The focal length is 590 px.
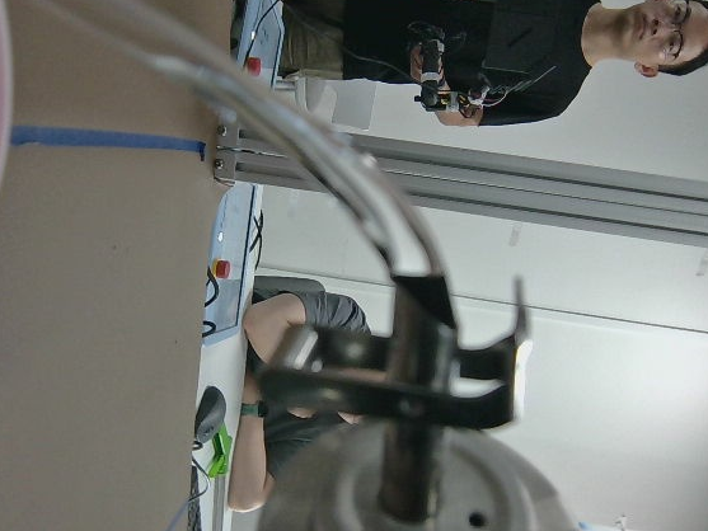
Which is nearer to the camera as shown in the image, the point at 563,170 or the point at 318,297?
the point at 563,170

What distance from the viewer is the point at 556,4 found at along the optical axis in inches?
44.77

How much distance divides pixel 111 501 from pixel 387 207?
1.275 ft

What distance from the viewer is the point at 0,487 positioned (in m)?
0.310

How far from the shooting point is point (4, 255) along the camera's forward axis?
0.939 feet

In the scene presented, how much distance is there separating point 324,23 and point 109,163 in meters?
1.259

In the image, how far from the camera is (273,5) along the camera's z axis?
104.1 centimetres

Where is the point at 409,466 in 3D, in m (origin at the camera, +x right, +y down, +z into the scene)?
(0.017, 0.060, 0.177)

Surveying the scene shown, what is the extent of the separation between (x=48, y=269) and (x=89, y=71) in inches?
4.60

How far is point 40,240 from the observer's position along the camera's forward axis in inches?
12.33

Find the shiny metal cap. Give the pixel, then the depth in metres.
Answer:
(328, 503), 0.190 metres

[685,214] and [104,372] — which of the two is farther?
[685,214]

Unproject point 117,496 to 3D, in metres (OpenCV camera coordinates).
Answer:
(-0.190, 0.186, 0.468)

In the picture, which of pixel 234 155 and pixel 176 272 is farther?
pixel 234 155

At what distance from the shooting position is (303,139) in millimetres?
235

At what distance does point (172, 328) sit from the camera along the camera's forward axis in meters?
0.541

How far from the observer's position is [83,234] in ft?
1.174

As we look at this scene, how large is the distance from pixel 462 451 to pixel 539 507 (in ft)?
0.096
